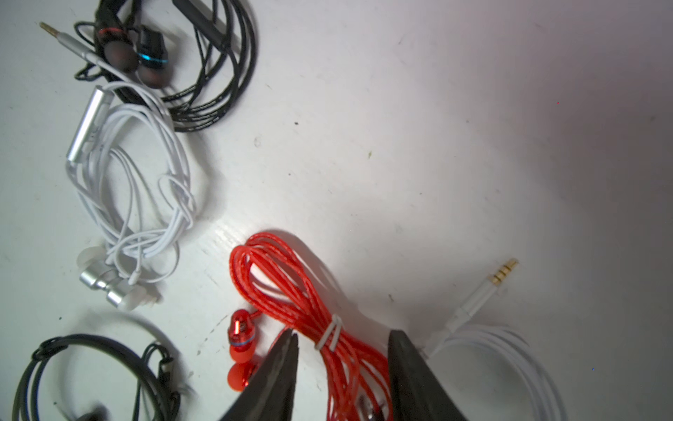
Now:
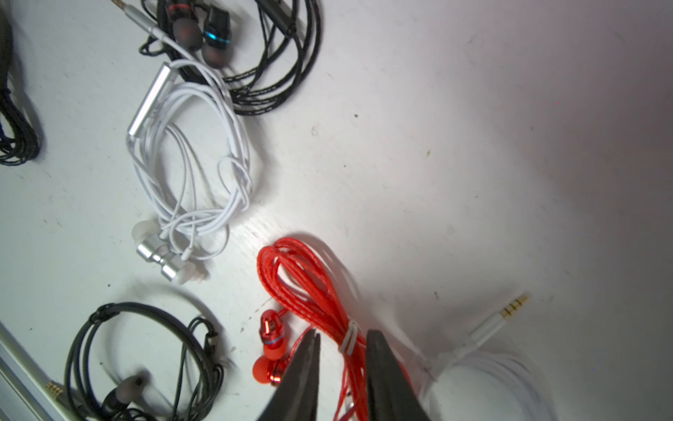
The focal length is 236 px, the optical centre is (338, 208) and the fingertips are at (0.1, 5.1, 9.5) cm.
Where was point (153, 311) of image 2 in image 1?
[102, 342]
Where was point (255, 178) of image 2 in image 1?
[201, 194]
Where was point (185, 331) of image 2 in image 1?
[137, 360]
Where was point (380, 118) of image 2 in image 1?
[320, 124]
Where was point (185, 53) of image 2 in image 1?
[120, 75]
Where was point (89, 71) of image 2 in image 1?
[33, 101]
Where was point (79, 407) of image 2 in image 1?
out of view
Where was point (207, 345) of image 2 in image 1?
[161, 372]
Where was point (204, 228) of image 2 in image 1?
[150, 250]
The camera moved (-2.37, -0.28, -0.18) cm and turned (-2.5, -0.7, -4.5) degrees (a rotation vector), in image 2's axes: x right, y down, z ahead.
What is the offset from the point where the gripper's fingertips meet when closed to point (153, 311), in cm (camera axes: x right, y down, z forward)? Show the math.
Match in image 1: (102, 342)
Lens distortion: small
Without the rotation = (102, 342) rotated by (2.5, 0.7, 4.5) degrees = (104, 309)
Shift in x = 104 − 153 = -49 px
Pixels from centre = 104 − 338 = -234 px
Depth = (focal length × move right − pixels from centre × move ahead) ÷ shift = (236 × (-2.37) − (-234) × (-0.18)) ÷ (-49) = (-559.32 − 42.12) ÷ (-49) = -601.44 ÷ (-49) = 12.3 cm
Right of the camera ≈ -9.7 cm
Down from the camera ≈ 5.0 cm
Offset = (right, down, depth) − fingertips = (-9.7, 5.0, 12.3) − (0.1, 5.1, 9.5) = (-9.8, -0.1, 2.8) cm
If I closed now, would that point be between the fingertips? no
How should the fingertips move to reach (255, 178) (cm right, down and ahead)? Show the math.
Match in image 1: (201, 194)
Lens distortion: small
Without the rotation = (201, 194) rotated by (2.5, 0.7, 4.5) degrees = (206, 173)
Shift in x = 206 − 255 = -49 px
Pixels from centre = 206 − 338 = -132 px
Depth = (focal length × move right − pixels from centre × move ahead) ÷ shift = (236 × (-2.37) − (-132) × (-0.18)) ÷ (-49) = (-559.32 − 23.76) ÷ (-49) = -583.08 ÷ (-49) = 11.9 cm
Right of the camera = (x − centre x) × depth ÷ focal length = (255 − 338) × 11.9 ÷ 236 = -4.2 cm
Down from the camera = (y − centre y) × depth ÷ focal length = (178 − 208) × 11.9 ÷ 236 = -1.5 cm
Offset = (right, down, depth) − fingertips = (-4.2, -1.5, 11.9) − (0.1, 5.1, 9.5) = (-4.3, -6.6, 2.4) cm
If I closed now, would that point be between the fingertips? no
